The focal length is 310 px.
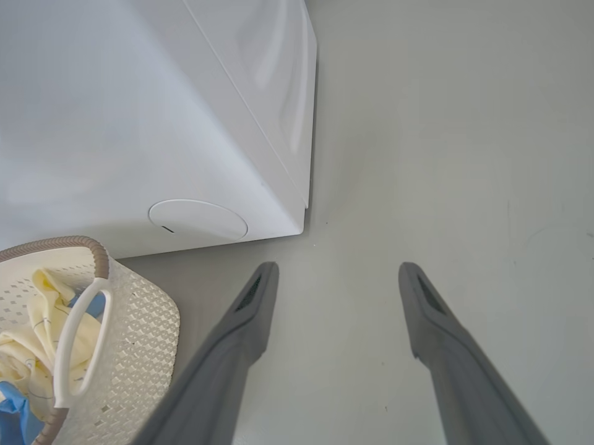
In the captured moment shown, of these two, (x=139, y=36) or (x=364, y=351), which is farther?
(x=364, y=351)

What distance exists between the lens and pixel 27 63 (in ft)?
0.607

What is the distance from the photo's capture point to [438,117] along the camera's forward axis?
1.274 feet

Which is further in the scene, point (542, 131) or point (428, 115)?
point (428, 115)

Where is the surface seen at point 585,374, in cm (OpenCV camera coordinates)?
(23.3, 12.4, 21.5)

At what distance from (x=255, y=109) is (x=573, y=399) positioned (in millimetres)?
358

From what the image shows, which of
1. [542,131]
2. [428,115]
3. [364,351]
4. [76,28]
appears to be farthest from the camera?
[428,115]

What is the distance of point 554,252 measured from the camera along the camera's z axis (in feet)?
0.866

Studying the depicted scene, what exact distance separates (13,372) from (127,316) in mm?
167

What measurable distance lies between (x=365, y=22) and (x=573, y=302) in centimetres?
55.2

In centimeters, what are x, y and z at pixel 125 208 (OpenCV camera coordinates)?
(-17.4, -1.5, 32.9)

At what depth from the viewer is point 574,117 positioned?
31.5 cm

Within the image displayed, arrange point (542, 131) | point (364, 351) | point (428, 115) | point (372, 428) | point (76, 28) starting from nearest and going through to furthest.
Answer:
1. point (76, 28)
2. point (372, 428)
3. point (364, 351)
4. point (542, 131)
5. point (428, 115)

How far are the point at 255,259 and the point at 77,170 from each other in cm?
20.2

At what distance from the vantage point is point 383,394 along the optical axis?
26.8cm

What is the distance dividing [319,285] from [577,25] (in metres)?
0.512

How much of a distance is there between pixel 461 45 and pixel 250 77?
0.363 meters

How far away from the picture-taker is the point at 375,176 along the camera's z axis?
382 millimetres

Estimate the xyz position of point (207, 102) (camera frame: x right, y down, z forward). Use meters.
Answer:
(-0.059, -0.081, 0.210)

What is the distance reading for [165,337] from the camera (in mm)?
356

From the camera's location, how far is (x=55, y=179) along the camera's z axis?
288 mm

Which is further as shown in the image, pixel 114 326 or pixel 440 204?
pixel 440 204

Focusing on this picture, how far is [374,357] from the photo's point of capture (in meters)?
0.285
